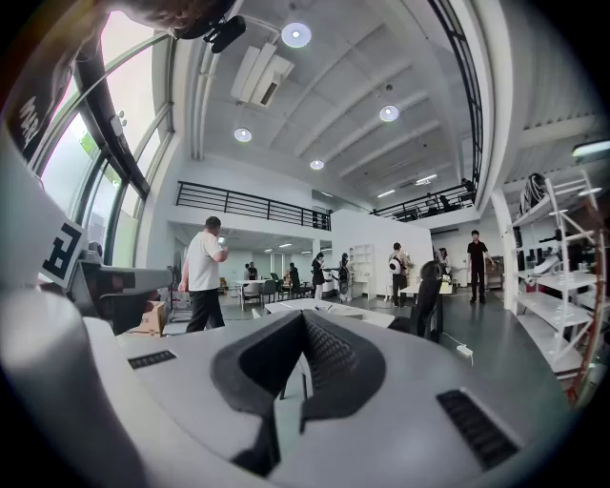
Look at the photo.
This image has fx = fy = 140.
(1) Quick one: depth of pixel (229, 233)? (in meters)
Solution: 4.78 meters
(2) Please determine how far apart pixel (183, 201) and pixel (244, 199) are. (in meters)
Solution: 1.94 meters
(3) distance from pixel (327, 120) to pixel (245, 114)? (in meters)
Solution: 2.71 meters
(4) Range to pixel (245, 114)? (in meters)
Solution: 3.49 meters
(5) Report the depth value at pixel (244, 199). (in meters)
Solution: 4.50 meters
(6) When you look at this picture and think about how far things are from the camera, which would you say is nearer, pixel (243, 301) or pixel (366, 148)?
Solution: Pixel (243, 301)
